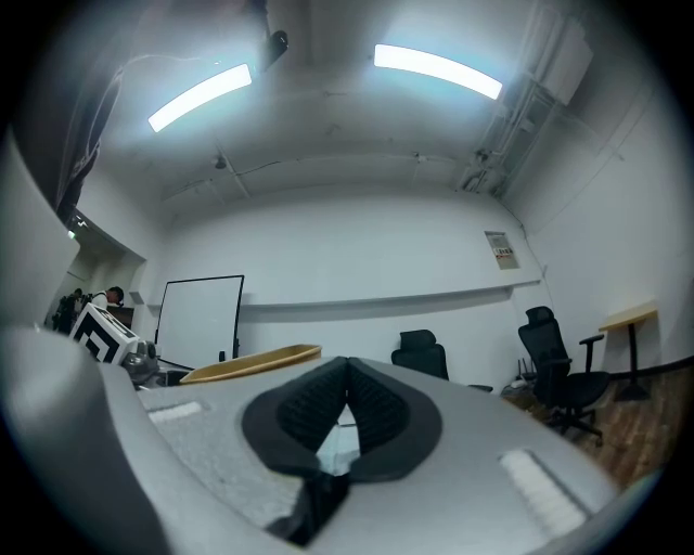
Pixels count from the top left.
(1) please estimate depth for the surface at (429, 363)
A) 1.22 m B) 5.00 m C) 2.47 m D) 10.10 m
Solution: A
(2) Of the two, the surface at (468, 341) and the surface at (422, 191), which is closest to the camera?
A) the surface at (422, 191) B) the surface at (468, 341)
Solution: B
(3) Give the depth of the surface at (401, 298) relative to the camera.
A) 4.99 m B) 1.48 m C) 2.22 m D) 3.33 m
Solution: B
